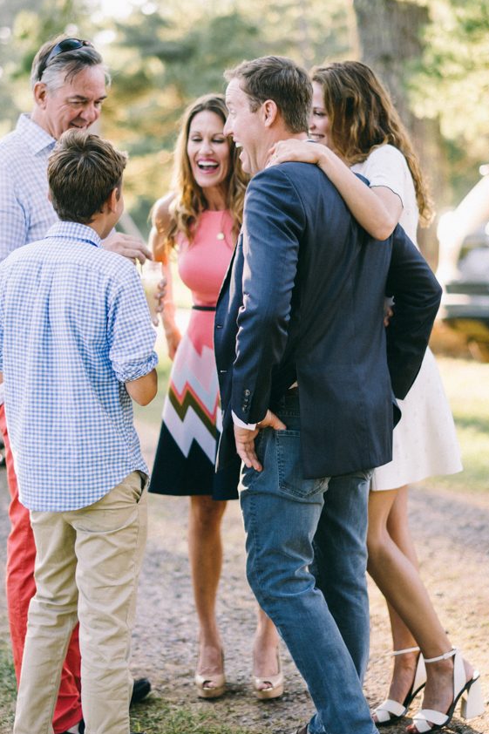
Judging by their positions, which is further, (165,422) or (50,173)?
(165,422)

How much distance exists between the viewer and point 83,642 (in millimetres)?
2545

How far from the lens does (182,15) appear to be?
89.2 feet

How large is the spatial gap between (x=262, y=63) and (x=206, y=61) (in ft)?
75.5

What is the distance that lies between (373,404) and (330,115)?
3.31 ft

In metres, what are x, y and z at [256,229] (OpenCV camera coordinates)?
(0.03, -0.37, 2.40)

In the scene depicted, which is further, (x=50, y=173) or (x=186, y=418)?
(x=186, y=418)

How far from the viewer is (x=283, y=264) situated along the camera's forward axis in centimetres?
237

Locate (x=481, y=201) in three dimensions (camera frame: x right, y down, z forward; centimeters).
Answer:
(225, -156, 850)

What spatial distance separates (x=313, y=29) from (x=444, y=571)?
30.5 m

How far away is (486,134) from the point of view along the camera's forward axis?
33364 mm

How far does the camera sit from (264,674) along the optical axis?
3.41 meters

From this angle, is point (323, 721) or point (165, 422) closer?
point (323, 721)

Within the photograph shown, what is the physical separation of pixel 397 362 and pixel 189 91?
74.5ft

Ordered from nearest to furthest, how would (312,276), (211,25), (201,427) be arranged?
(312,276), (201,427), (211,25)

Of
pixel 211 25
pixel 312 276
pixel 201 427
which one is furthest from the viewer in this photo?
pixel 211 25

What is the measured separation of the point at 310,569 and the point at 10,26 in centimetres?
4985

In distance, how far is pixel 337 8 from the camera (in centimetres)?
3192

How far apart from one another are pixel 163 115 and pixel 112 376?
2440cm

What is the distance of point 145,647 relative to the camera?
3.92 meters

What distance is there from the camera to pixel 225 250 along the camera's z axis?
11.8ft

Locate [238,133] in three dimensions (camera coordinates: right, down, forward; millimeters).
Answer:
(-18, -686, 2630)

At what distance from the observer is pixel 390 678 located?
137 inches
